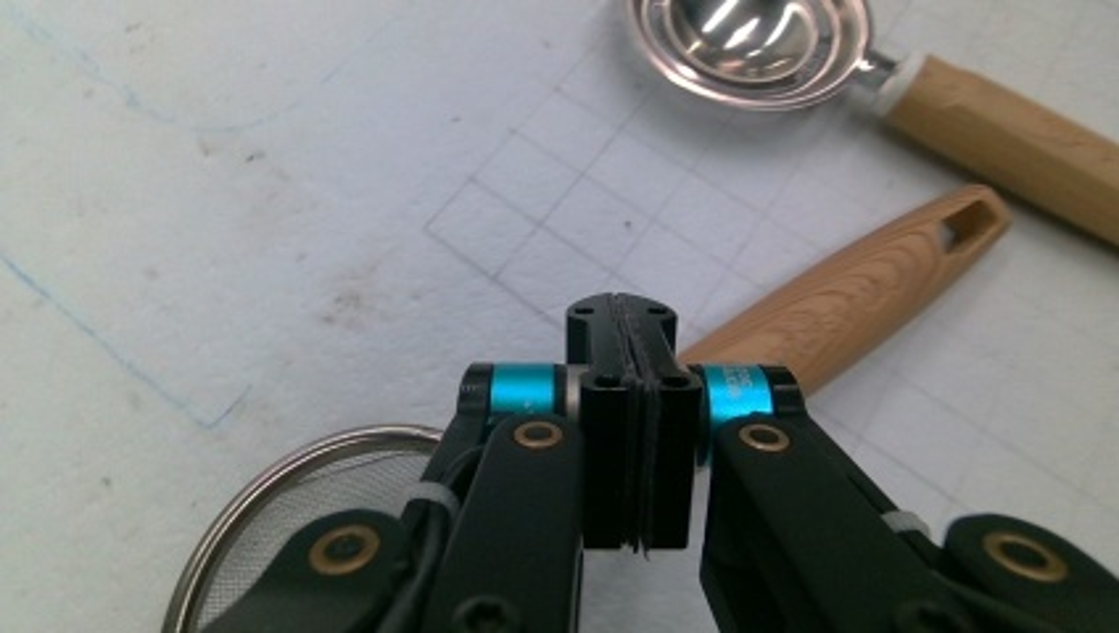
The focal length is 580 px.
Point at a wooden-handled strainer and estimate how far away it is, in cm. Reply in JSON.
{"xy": [845, 299], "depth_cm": 12.7}
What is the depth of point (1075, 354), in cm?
14.5
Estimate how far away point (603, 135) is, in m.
0.164
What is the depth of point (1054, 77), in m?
0.176
